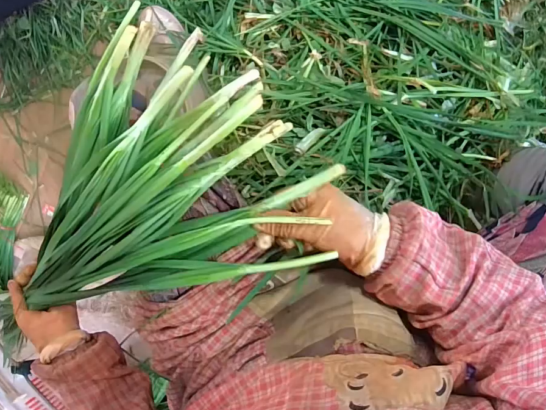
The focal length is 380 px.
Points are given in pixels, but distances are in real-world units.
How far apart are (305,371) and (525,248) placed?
26.7 centimetres

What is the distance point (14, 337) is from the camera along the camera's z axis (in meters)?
0.392

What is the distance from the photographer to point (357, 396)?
0.742 ft

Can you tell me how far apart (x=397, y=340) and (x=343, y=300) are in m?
0.065

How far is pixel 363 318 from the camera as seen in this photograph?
0.318 metres

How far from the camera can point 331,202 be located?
30.6 cm

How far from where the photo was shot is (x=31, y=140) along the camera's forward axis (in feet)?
2.530

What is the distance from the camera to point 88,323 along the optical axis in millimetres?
841

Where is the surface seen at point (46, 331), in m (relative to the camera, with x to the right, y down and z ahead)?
(-0.229, 0.144, 0.326)

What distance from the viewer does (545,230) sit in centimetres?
32.5

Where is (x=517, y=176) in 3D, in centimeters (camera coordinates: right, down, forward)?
(33.1, -2.3, 42.6)

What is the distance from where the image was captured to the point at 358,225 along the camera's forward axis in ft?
0.967

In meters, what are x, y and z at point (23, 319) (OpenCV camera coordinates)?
(-0.265, 0.139, 0.332)

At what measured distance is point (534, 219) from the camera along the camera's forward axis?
1.139 ft
